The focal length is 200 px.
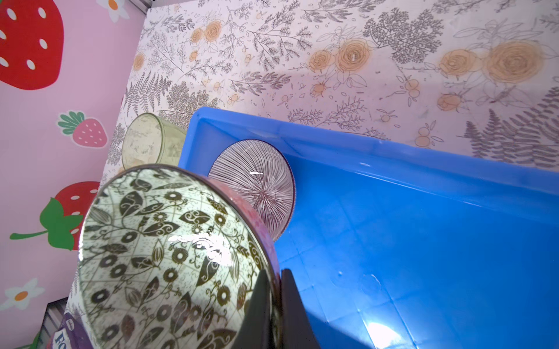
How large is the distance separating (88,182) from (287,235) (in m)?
0.541

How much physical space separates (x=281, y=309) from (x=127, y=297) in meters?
0.105

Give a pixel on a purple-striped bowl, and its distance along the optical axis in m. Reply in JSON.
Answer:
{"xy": [257, 187], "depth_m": 0.241}

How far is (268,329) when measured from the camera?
0.208ft

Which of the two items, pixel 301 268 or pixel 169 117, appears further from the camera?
pixel 169 117

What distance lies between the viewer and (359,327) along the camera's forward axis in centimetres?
20.3

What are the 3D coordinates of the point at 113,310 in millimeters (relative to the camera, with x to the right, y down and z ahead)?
(-95, 77, 115)

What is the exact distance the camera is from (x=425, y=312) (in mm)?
183

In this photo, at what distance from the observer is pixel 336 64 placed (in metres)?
0.257

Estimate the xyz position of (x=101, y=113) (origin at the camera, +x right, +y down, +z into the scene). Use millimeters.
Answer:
(-428, -129, 481)

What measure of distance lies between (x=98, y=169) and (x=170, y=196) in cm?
54.3

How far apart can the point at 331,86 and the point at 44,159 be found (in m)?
0.589

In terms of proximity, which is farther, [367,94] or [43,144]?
[43,144]

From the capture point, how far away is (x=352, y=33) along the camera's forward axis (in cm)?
25.3

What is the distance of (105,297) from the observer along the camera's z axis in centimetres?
11.4

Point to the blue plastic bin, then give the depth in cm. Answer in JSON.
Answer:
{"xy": [424, 241], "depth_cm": 19.0}

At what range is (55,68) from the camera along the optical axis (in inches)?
15.70

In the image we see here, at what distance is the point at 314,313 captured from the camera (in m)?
0.223

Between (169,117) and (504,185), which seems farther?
(169,117)

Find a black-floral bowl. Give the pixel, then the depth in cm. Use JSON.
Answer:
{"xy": [163, 251], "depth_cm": 13.3}
